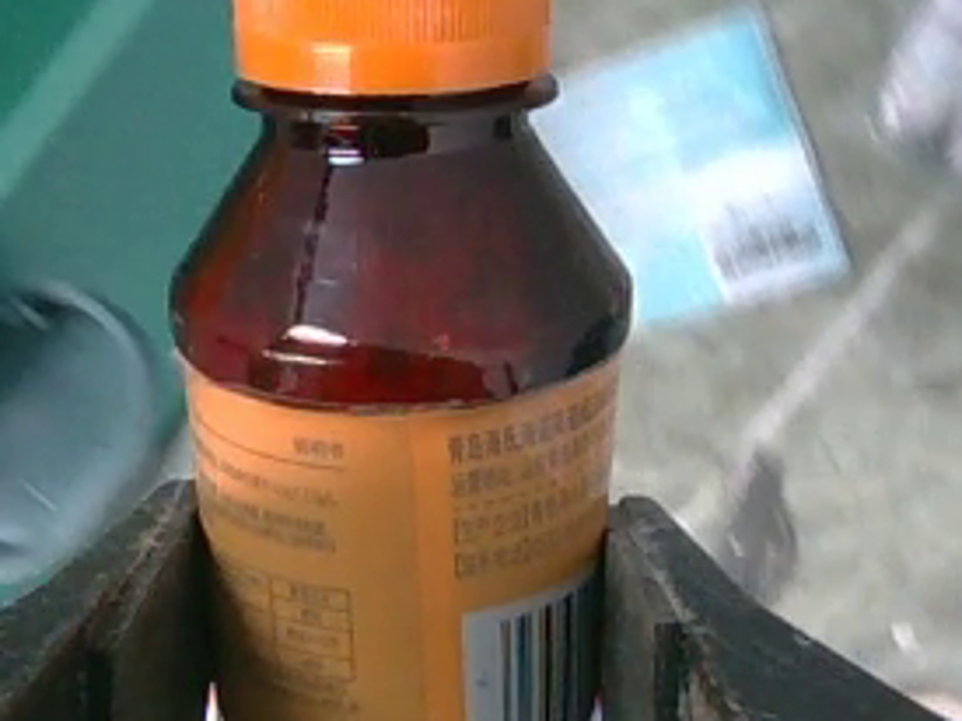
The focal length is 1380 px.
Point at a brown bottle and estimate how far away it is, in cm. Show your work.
Location: (397, 306)
Edge pixels: (194, 406), (610, 406)
Span in pixels = 610 − 194 = 416 px
Actual span ≈ 3.7 cm
Distance from the camera = focal length × actual span / span in pixels = 1380 × 3.7 / 416 = 12.3 cm
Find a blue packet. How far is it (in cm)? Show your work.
Location: (676, 134)
Edge pixels: (640, 45), (734, 302)
Span in pixels = √((734 − 640)² + (302 − 45)²) = 274 px
Actual span ≈ 6.0 cm
Distance from the camera = focal length × actual span / span in pixels = 1380 × 6.0 / 274 = 30.2 cm
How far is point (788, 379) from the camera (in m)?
0.29
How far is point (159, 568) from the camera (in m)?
0.12
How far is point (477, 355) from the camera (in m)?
0.11
